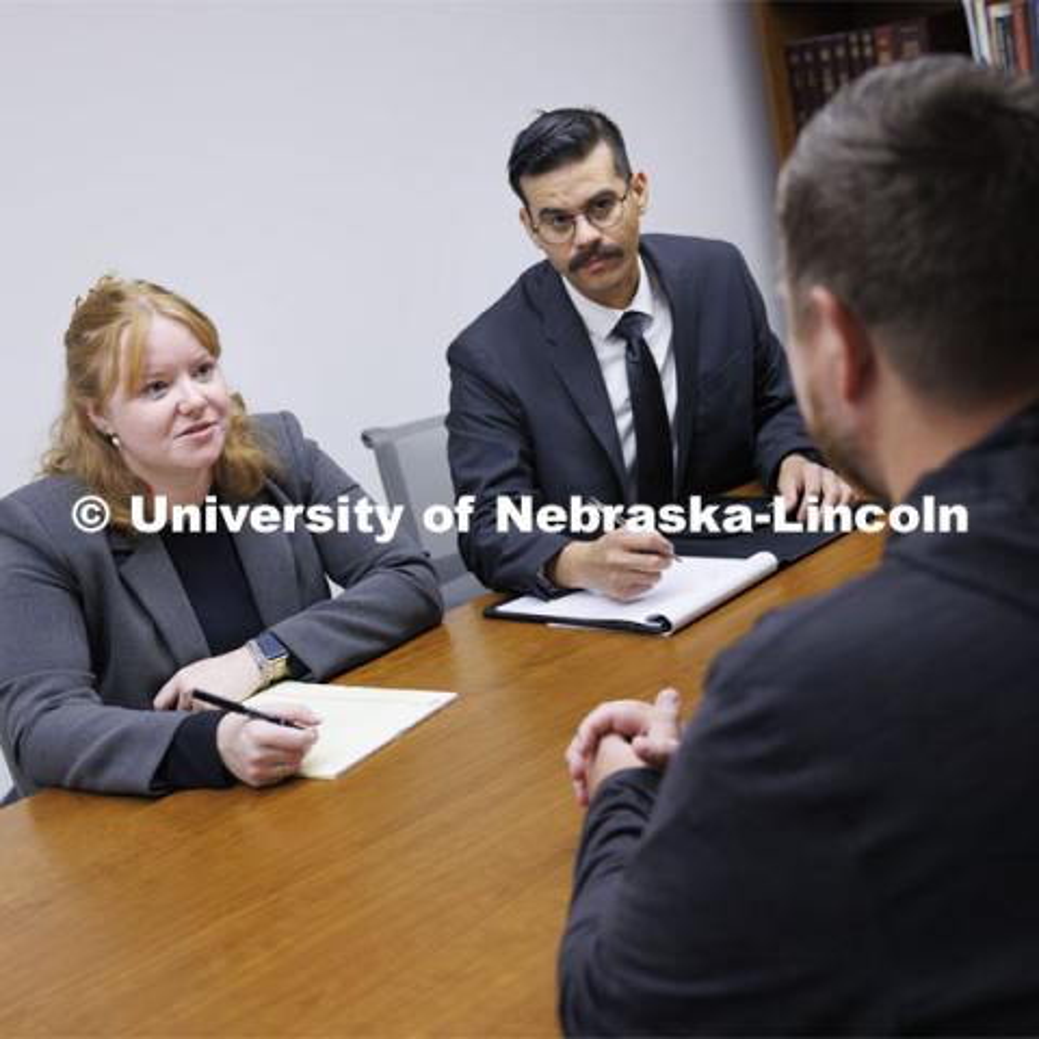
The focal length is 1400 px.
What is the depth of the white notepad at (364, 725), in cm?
182.6
